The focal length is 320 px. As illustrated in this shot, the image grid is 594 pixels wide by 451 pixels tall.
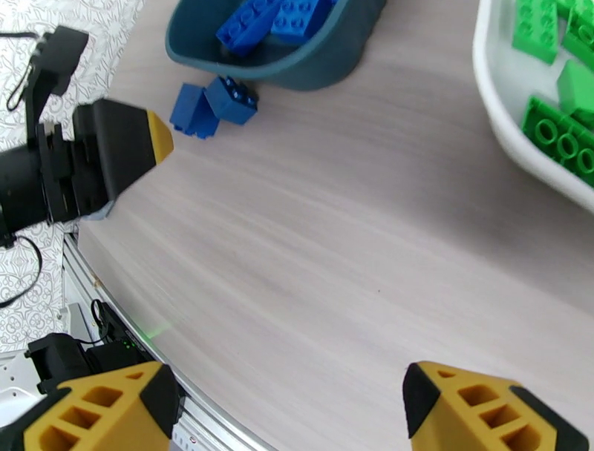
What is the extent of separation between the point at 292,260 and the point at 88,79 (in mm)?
496

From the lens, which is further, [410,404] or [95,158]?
[95,158]

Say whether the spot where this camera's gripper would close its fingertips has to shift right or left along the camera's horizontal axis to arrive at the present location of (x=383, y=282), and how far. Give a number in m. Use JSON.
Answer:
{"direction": "right", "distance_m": 0.053}

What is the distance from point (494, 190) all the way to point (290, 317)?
16.5cm

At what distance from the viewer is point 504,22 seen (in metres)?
0.131

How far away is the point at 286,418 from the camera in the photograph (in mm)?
232

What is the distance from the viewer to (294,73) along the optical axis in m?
0.163

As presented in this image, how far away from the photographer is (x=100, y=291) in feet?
1.281

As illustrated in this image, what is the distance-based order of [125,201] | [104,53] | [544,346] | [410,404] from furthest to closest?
1. [104,53]
2. [125,201]
3. [544,346]
4. [410,404]

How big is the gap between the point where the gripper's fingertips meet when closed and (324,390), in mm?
145

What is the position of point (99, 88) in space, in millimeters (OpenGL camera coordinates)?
(-354, 253, -433)

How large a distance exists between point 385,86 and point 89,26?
0.511 metres

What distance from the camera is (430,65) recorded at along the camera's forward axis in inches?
6.58

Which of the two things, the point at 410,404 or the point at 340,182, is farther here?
the point at 340,182

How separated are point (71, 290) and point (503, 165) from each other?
65.8 cm

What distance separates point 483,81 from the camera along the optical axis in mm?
99

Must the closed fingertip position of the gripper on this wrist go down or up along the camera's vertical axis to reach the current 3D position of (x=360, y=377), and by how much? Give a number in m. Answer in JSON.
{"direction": "down", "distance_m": 0.056}

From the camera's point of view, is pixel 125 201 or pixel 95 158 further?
pixel 125 201

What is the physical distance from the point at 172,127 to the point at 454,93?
26.1 cm

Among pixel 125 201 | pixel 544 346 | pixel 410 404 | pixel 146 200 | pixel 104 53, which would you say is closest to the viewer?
pixel 410 404

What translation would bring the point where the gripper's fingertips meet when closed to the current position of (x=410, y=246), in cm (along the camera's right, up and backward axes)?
(6.8, 3.8, -9.2)

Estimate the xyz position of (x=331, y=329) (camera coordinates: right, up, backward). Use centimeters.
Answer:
(2.5, -7.0, -21.0)

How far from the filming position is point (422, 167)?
6.92 inches

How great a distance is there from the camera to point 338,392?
20.8cm

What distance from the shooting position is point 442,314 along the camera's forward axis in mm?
171

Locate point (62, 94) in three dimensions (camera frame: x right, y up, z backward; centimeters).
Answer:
(-17.0, 9.8, -16.1)

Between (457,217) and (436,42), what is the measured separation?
0.118 metres
